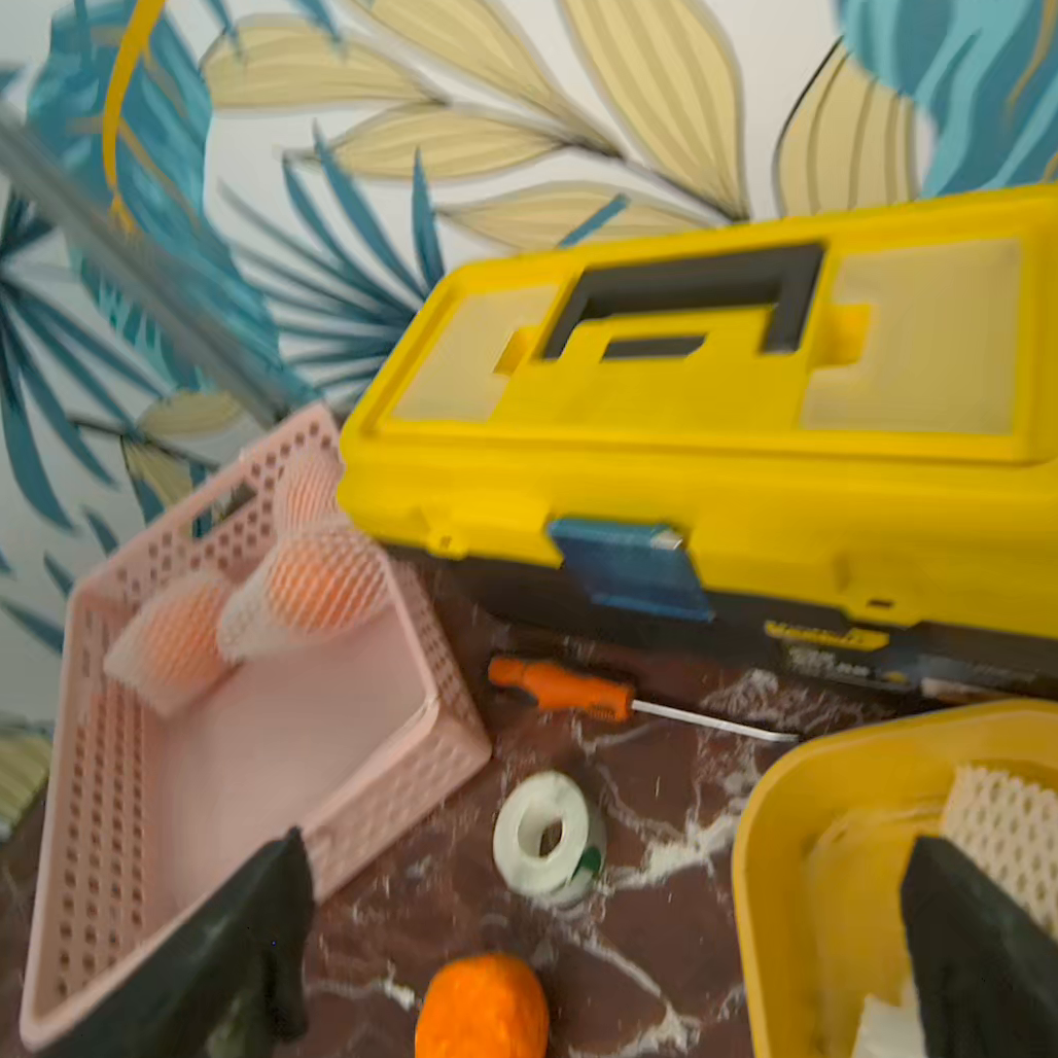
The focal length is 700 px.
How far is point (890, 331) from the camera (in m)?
0.260
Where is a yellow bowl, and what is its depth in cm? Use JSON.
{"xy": [840, 807], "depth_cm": 31.7}
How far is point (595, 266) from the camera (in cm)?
36.7
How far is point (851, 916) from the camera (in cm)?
30.6
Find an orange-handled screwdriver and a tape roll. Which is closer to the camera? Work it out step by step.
Orange-handled screwdriver: at (566, 691), depth: about 40.7 cm
Tape roll: at (545, 807), depth: about 36.7 cm
Compare the depths: 36.7 < 40.7
Answer: tape roll
